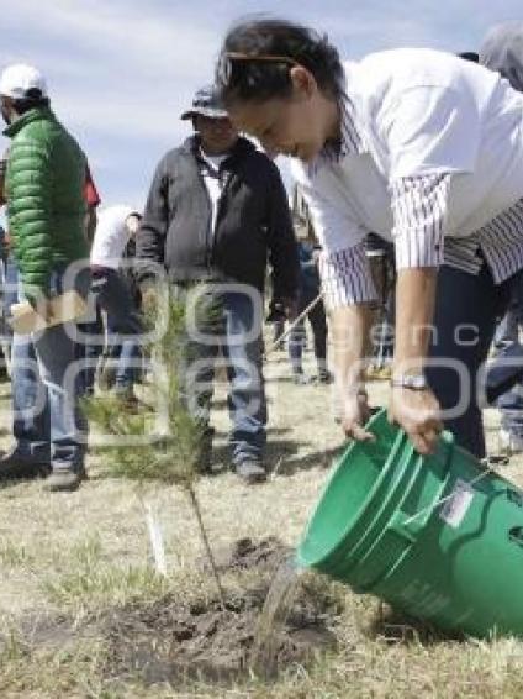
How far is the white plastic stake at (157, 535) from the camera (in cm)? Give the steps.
Opposite edges: (149, 503), (163, 576)
Actual size ≈ 23.5 cm
Apparent size = sqrt((163 - 149)^2 + (576 - 503)^2) = 74 px
Focal length ≈ 1010 px
Depth = focal length * actual size / apparent size = 1010 * 23.5 / 74 = 320.7 cm
